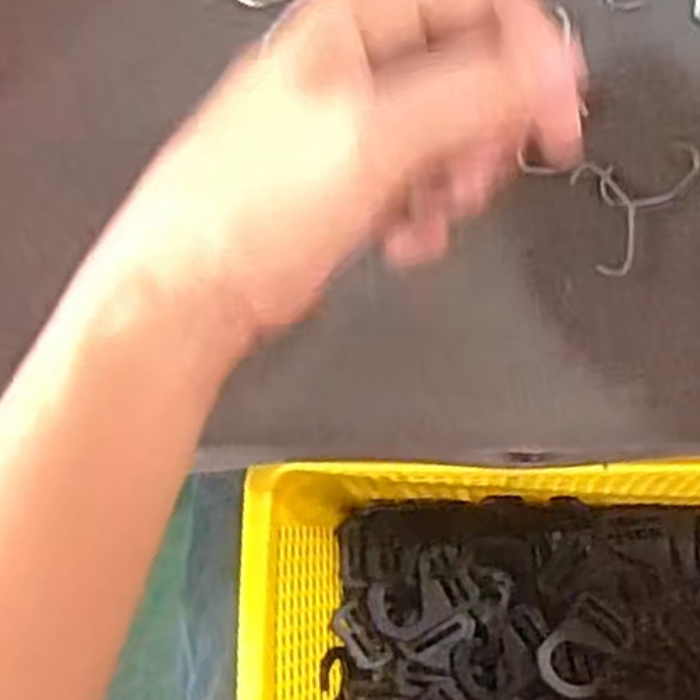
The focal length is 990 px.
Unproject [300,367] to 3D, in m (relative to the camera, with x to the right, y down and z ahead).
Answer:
(-0.017, 0.008, 0.362)

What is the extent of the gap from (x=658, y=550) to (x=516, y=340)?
0.16 metres

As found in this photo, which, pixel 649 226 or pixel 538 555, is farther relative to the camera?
pixel 538 555

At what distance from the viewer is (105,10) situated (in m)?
0.39

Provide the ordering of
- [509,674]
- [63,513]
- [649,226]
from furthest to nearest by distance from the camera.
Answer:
[509,674] > [649,226] > [63,513]

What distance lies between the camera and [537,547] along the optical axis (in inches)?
17.92

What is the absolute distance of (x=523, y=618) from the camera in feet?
1.47

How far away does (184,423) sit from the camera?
0.27 meters

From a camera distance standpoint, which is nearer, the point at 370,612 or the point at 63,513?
the point at 63,513

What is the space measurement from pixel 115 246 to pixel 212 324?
1.12 inches

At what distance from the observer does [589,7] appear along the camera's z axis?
14.66 inches

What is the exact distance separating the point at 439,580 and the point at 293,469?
105 mm

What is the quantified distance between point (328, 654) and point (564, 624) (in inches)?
4.43

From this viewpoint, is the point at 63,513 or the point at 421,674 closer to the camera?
the point at 63,513

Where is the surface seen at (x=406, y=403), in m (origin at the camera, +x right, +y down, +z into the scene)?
(0.021, 0.021, 0.361)

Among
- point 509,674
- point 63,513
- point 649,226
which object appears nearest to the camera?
point 63,513

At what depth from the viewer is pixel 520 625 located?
1.471 feet

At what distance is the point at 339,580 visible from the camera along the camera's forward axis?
47.0 cm

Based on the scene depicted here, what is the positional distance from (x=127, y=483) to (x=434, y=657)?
236mm

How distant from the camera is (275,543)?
409mm

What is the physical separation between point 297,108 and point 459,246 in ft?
0.46

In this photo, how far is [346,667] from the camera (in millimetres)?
461

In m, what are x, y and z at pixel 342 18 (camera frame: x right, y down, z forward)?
(-0.001, -0.073, 0.247)
